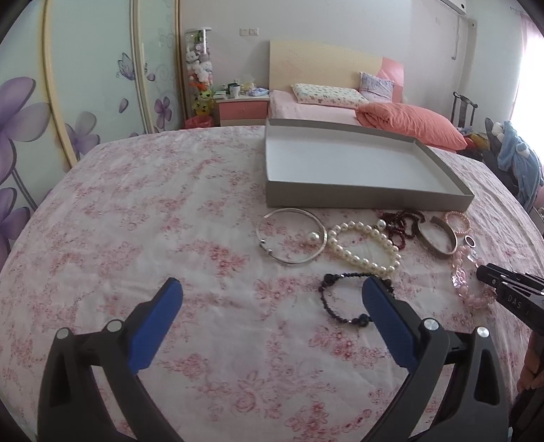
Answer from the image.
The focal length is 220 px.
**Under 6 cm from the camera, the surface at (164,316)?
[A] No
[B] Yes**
A

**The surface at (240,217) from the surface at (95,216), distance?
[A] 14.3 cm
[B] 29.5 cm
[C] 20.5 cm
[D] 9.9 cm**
C

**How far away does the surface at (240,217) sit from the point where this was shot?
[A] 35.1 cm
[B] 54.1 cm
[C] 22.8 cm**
C

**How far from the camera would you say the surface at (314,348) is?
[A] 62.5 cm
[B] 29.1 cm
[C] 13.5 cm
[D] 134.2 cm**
C

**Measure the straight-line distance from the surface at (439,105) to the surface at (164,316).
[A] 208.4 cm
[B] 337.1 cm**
B

